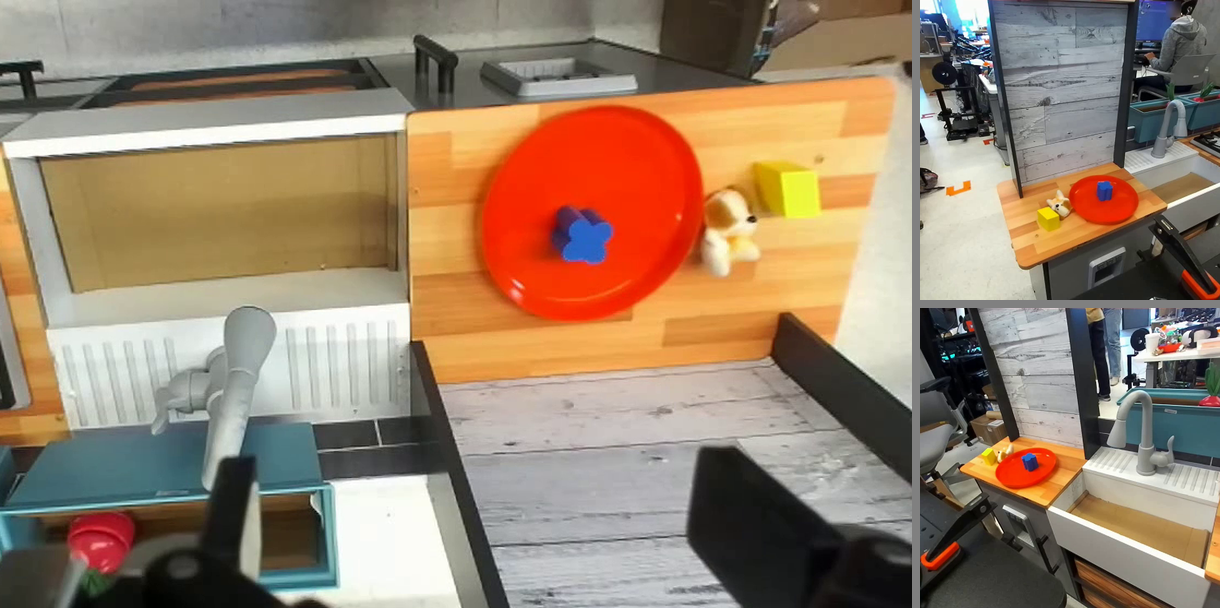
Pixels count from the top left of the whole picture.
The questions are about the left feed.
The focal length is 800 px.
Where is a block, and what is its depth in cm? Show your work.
Position in the image: (786, 189)
Endpoints: (786, 161), (786, 217)
Span in the image = 217 - 161 = 56 px
Actual span ≈ 4.5 cm
Distance = focal length * actual span / span in the image = 800 * 4.5 / 56 = 64.3 cm
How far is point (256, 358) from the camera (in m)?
0.626
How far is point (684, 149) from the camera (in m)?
0.639
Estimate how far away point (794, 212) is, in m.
0.665
